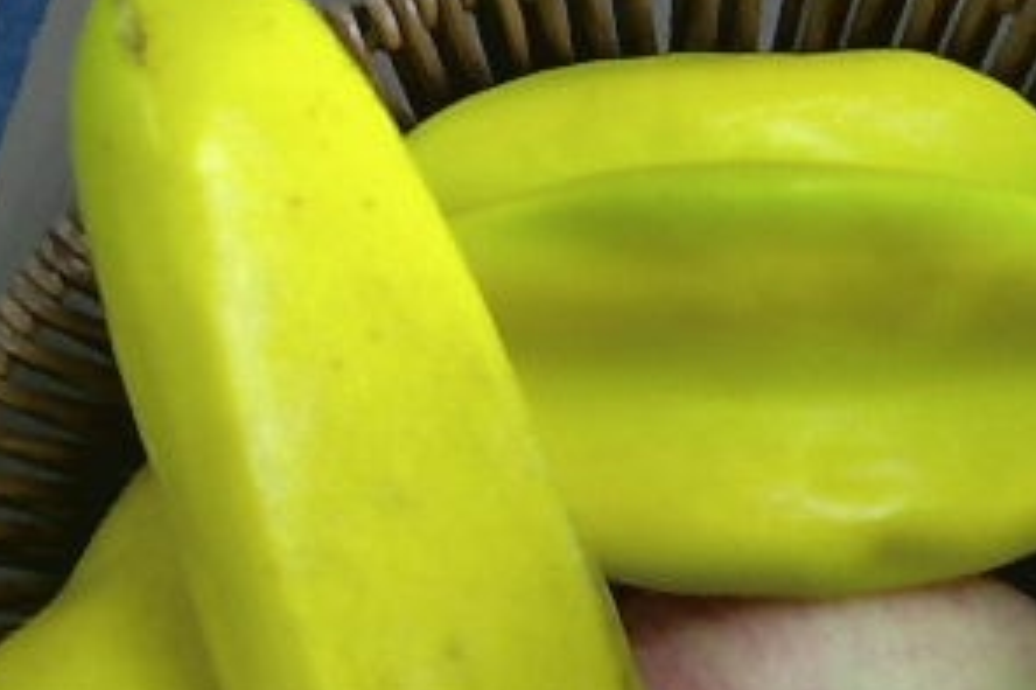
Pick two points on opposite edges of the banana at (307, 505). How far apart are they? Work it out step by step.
Physical size ≈ 3.5 cm
Opposite edges: (175, 544), (535, 439)
Size in the image = √((535 − 175)² + (544 − 439)²) = 375 px
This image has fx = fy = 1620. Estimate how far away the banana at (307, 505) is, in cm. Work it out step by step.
Distance from the camera = focal length × physical size / size in the image = 1620 × 3.5 / 375 = 15.1 cm
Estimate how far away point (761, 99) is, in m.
0.196
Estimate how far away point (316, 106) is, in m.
0.157
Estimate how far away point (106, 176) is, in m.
0.158
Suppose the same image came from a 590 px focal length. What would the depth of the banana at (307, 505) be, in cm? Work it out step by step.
Distance from the camera = focal length × physical size / size in the image = 590 × 3.5 / 375 = 5.5 cm
